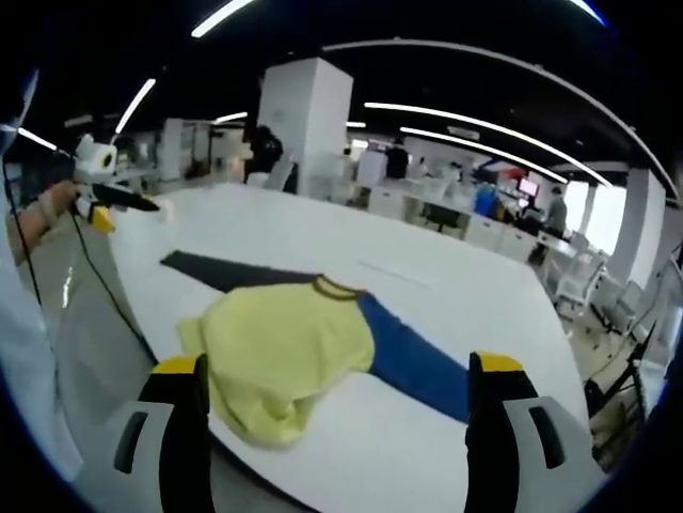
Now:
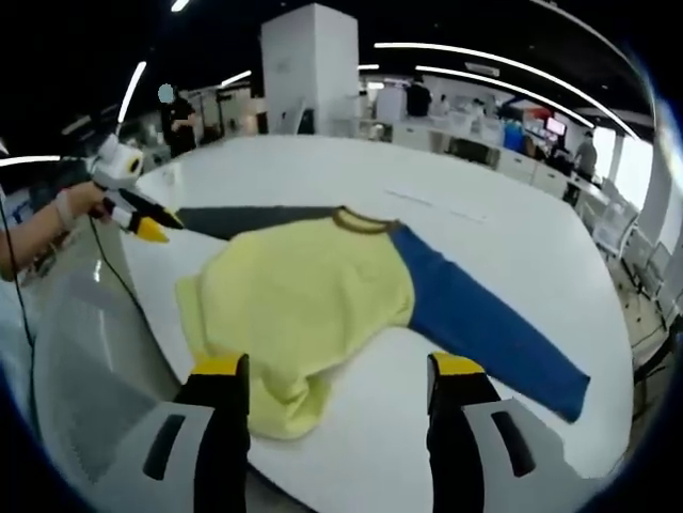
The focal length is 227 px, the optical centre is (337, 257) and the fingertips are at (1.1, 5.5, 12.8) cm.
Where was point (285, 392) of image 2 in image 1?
[279, 410]
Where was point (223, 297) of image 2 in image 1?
[224, 340]
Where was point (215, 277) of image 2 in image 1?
[216, 323]
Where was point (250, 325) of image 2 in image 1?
[247, 361]
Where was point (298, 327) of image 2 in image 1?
[285, 366]
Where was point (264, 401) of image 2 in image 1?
[261, 416]
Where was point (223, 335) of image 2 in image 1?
[226, 368]
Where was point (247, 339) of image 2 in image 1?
[246, 372]
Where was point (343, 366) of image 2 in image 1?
[320, 396]
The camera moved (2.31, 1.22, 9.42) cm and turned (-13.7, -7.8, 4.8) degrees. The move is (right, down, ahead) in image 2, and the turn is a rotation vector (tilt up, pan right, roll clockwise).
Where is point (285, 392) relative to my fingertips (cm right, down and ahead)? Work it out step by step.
In image 1: (279, 410)
Lens distortion: too large to triangulate
Depth: about 17.0 cm
Right of the camera: about -4.5 cm
Down from the camera: about 11.9 cm
Offset = (right, down, depth) - fingertips = (-4.5, 11.9, 17.0) - (1.1, 5.5, 12.8) = (-5.6, 6.4, 4.2) cm
If I closed now, would that point be between the fingertips? no
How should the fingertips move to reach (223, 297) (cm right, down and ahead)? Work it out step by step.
In image 1: (224, 340)
Lens distortion: too large to triangulate
Depth: about 27.4 cm
Right of the camera: about -15.2 cm
Down from the camera: about 5.4 cm
Offset = (right, down, depth) - fingertips = (-15.2, 5.4, 27.4) - (1.1, 5.5, 12.8) = (-16.3, -0.1, 14.6) cm
If I closed now, would that point be between the fingertips? no
